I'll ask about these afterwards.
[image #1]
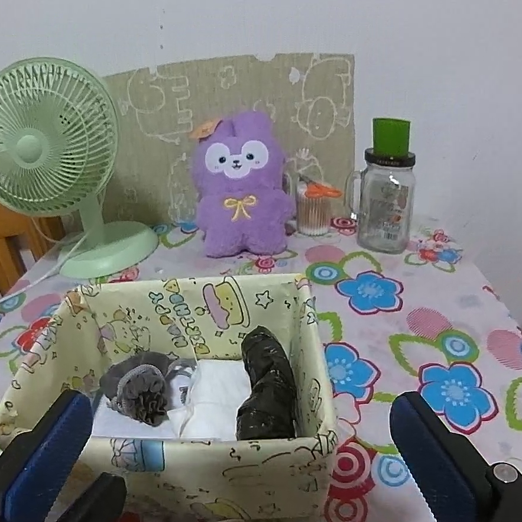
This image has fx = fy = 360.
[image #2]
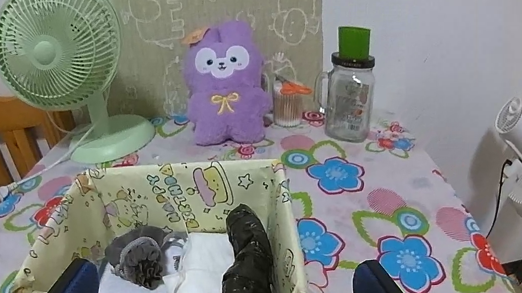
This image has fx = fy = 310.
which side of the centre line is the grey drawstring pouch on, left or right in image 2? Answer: left
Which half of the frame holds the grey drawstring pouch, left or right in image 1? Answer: left
